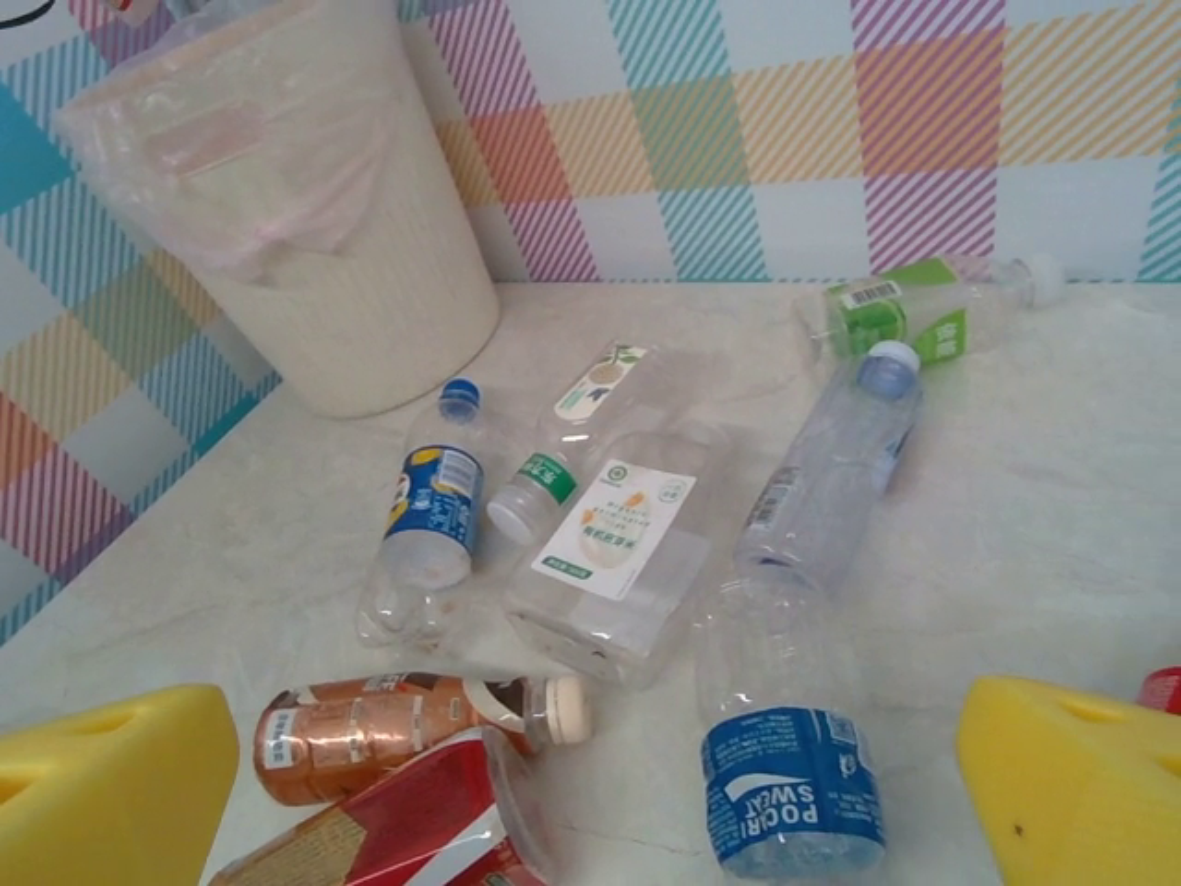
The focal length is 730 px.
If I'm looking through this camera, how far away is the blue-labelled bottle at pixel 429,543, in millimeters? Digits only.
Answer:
438
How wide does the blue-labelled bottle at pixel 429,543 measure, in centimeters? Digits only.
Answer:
5.4
